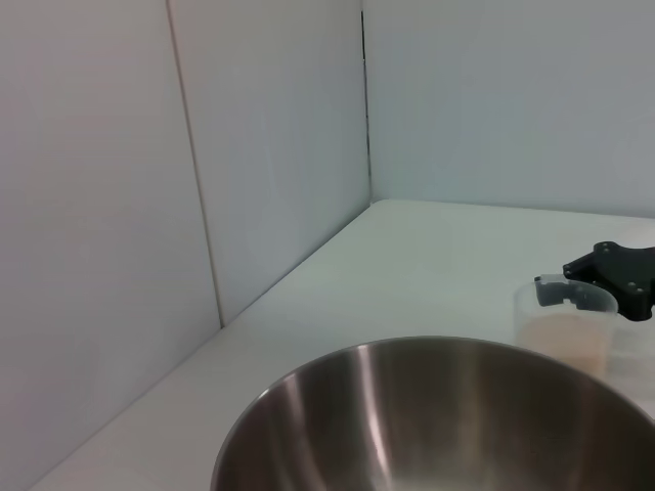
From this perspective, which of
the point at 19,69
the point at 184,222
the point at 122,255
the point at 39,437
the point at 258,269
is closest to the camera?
the point at 19,69

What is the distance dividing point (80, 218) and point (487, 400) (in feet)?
0.971

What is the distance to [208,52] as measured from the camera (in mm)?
537

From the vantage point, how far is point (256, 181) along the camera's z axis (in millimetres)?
630

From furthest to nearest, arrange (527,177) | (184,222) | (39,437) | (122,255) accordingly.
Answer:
(527,177)
(184,222)
(122,255)
(39,437)

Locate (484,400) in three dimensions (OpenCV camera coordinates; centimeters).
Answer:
(9.9, 9.2, 38.0)

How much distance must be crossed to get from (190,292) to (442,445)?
26.9cm

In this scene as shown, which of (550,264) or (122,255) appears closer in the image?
(122,255)

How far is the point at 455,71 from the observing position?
0.801m

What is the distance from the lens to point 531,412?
36.5cm

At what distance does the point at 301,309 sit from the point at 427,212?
296 mm

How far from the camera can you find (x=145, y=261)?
0.500m

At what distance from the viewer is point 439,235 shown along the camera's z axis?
77.0 cm

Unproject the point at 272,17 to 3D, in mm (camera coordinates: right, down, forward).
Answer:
(-48, -229, 623)

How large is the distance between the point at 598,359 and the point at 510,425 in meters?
0.112

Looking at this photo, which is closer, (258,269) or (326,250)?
(258,269)

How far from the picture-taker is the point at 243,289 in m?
0.632

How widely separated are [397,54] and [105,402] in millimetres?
574

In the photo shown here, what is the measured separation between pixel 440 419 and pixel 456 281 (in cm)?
28.5

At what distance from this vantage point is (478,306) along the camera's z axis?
0.604 metres

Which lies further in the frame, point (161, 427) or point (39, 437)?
point (161, 427)

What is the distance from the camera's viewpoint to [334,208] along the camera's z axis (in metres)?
0.805

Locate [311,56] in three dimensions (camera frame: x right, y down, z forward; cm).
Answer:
(-1.0, -21.6, 70.6)
